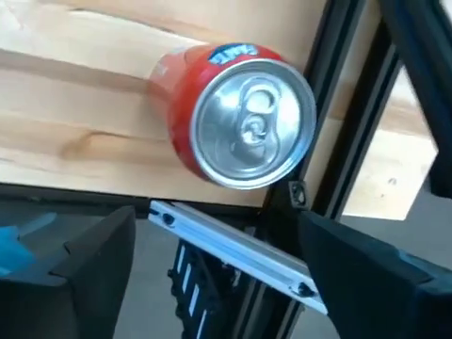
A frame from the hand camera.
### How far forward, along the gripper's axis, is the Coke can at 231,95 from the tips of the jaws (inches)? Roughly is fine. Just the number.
1

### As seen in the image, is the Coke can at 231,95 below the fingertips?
no

